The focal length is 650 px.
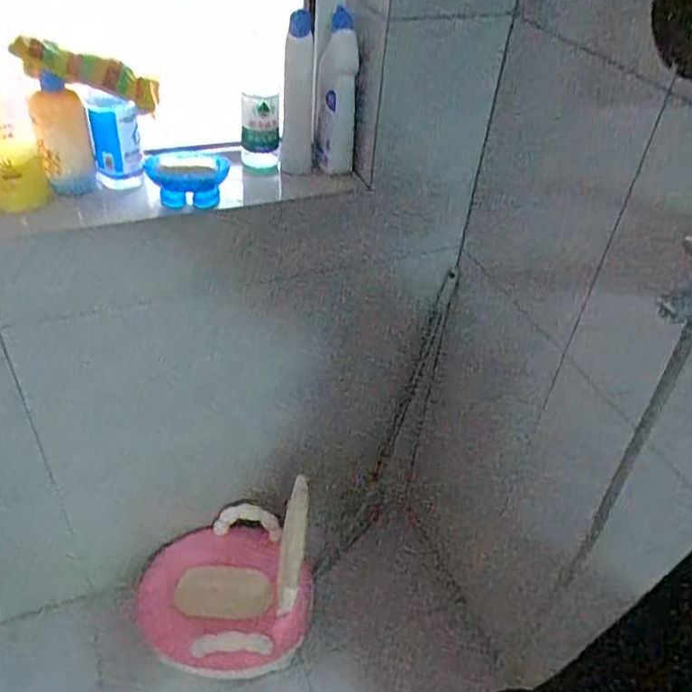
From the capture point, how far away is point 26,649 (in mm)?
1319

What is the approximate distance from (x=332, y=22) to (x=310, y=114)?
0.514 feet

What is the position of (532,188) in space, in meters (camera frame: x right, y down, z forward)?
(0.185, -0.156, 0.647)

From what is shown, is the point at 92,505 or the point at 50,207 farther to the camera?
the point at 92,505

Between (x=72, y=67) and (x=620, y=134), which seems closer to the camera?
(x=620, y=134)

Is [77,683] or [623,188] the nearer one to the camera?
[623,188]

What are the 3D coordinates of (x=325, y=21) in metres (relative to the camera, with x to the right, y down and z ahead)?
(-0.034, -0.545, 1.089)

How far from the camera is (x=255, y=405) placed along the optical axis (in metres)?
1.344

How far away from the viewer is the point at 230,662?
4.371 ft

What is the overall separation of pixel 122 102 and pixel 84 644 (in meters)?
1.101

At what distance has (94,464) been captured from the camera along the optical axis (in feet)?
4.325

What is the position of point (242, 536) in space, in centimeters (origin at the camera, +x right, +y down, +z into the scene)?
(-23.9, 44.2, 150.3)

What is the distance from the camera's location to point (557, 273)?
0.882m

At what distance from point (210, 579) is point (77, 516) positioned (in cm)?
33.6

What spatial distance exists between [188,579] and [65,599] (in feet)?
0.850

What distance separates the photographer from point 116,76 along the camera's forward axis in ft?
3.058

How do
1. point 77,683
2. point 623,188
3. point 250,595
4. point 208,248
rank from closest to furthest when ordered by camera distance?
point 623,188 → point 208,248 → point 77,683 → point 250,595

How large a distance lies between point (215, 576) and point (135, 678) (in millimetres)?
258

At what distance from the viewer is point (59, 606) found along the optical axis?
1.374m

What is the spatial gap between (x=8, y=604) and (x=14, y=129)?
0.952 m

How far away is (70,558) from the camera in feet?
4.504

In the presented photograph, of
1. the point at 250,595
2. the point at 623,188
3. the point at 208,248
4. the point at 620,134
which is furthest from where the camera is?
the point at 250,595

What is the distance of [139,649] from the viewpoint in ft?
4.597
